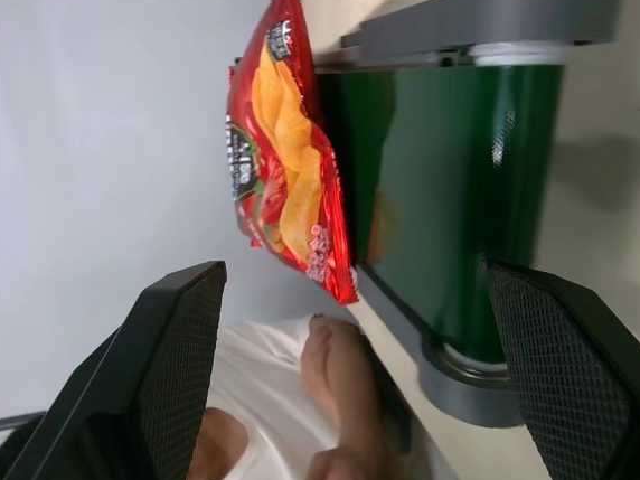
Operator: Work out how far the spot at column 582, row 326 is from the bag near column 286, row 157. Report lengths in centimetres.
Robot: 17.1
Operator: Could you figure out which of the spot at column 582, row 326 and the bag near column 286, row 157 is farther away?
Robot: bag near column 286, row 157
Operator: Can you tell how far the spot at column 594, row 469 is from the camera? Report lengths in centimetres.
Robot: 6.6
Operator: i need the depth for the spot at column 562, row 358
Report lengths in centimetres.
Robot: 7.3
